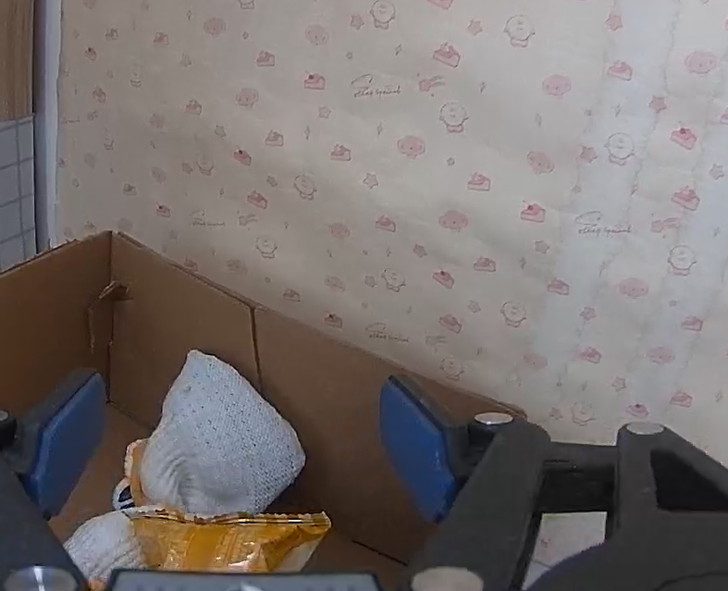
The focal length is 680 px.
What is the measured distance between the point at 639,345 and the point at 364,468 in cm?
13.4

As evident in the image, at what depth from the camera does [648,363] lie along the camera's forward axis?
277mm

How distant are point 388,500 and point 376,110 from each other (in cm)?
17.7

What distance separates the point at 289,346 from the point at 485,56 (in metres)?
0.15

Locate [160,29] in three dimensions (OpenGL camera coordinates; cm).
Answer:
(-9.7, 12.9, -30.7)

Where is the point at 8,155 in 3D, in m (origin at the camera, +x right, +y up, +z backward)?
(-0.208, 0.080, -0.362)

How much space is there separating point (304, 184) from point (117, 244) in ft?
0.32

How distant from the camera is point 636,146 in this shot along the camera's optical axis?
0.24 metres

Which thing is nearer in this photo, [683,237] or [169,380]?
[683,237]

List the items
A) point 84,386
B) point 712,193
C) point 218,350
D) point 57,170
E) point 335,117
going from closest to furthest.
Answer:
point 84,386
point 712,193
point 335,117
point 218,350
point 57,170

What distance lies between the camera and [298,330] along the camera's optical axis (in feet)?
0.97

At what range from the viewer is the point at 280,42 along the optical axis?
11.31 inches

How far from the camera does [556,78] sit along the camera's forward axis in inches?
9.68

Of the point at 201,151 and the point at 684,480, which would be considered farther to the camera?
the point at 201,151

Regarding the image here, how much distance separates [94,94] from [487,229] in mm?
220

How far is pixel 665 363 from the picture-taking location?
10.81 inches

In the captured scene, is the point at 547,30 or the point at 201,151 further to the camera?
the point at 201,151

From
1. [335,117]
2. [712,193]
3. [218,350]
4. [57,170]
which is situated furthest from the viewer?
[57,170]

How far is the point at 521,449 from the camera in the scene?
3.50 inches

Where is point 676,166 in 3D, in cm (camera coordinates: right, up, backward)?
(12.0, 4.5, -24.0)

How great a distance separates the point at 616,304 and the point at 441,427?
0.640 feet

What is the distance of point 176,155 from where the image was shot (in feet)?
1.10

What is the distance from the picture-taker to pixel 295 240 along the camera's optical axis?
32.9 centimetres
